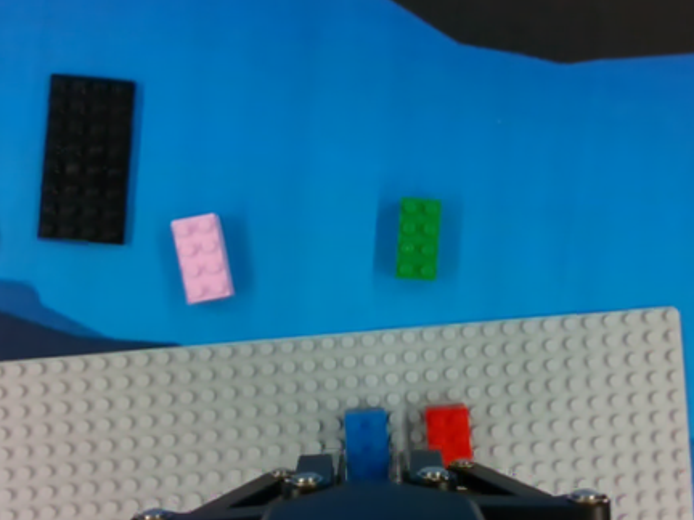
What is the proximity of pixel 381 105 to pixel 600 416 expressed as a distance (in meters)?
0.150

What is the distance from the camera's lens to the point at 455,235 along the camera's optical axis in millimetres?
285

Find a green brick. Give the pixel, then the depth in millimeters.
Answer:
[418, 238], 277 millimeters

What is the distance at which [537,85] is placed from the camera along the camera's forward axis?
0.935ft

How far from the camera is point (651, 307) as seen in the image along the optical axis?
28.3 cm

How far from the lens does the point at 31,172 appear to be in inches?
11.30

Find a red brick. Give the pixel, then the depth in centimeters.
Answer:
[447, 432], 27.3 centimeters

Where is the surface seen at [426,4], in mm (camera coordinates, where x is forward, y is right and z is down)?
(286, 31, -100)

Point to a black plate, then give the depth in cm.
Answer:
(87,135), 28.4 cm

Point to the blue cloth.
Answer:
(582, 166)

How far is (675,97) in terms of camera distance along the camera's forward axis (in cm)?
28.4

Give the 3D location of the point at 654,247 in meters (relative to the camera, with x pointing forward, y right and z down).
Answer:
(0.284, 0.122, -0.005)

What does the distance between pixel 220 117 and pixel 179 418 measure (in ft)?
0.387

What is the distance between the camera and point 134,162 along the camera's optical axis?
0.287 m

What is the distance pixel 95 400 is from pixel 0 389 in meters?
0.036

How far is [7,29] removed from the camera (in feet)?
0.944

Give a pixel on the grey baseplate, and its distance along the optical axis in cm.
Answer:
(98, 440), 28.4 cm

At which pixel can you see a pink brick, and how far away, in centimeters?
[201, 259], 27.6 centimeters

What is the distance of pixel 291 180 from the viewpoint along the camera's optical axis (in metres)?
0.286

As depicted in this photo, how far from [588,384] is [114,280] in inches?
7.46
